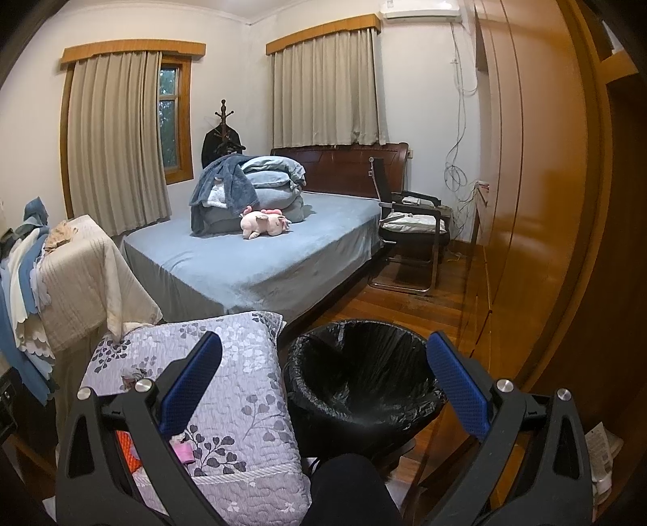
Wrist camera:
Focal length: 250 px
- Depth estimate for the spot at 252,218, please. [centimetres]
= 145.6
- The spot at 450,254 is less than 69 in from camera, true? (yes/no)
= no
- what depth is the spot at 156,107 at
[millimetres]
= 1824
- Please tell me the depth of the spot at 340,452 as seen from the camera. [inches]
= 15.7
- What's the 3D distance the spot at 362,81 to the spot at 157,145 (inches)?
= 90.5
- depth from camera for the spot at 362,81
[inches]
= 80.6
